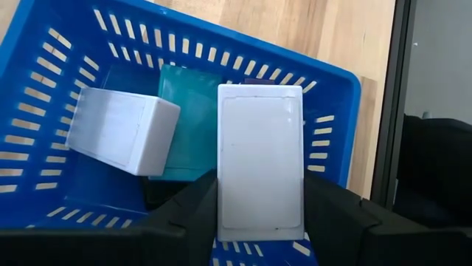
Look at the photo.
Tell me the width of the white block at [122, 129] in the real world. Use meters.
0.03 metres
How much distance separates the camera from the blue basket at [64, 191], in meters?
0.13 metres
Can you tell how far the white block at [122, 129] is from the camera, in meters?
0.11 metres
